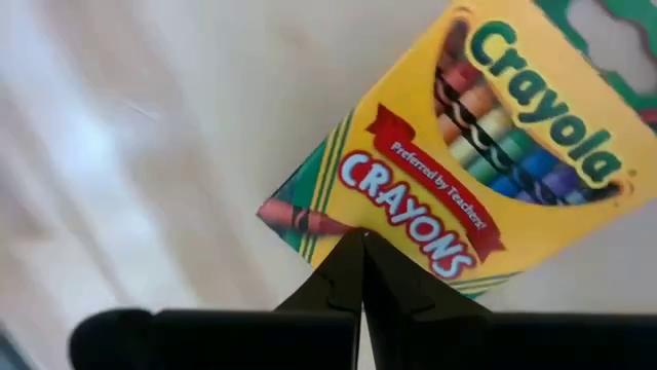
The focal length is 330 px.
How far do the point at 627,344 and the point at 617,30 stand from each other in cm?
7.7

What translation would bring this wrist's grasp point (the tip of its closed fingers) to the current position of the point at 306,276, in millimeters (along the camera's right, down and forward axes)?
(-19, 15, 14)

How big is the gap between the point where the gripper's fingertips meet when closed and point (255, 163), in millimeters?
44

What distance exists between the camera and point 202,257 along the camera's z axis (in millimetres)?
130

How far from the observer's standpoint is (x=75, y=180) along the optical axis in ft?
0.421

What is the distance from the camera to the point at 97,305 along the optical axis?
15.5 centimetres

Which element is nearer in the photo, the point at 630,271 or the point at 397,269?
the point at 397,269

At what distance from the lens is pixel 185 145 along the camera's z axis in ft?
0.368

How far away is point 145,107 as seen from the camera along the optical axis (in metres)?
0.110

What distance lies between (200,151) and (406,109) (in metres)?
0.069

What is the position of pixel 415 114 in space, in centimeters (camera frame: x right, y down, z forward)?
(2.3, -1.9, 8.8)

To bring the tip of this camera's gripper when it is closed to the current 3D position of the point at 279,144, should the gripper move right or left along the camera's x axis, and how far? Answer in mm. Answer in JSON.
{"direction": "left", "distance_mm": 26}

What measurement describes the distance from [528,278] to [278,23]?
108 mm

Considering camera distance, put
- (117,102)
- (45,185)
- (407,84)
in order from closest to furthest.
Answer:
(407,84), (117,102), (45,185)

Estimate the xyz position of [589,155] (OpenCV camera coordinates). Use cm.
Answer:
(6.6, -0.8, 8.3)

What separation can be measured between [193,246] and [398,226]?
0.262ft

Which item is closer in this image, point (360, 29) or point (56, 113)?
point (360, 29)

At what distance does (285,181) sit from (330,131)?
2.2 cm

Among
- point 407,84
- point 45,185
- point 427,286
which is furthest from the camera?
point 45,185

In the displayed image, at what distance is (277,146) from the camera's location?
0.346 ft

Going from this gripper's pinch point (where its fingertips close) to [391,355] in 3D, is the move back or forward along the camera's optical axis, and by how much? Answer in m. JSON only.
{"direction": "back", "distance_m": 0.040}

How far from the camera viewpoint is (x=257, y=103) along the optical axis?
4.00 inches

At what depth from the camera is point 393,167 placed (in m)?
0.094

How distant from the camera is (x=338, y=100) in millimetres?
96

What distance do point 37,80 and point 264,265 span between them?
10.2 cm

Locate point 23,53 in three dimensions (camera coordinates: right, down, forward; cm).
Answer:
(-10.4, -4.5, 11.2)

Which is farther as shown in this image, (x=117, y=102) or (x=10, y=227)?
(x=10, y=227)
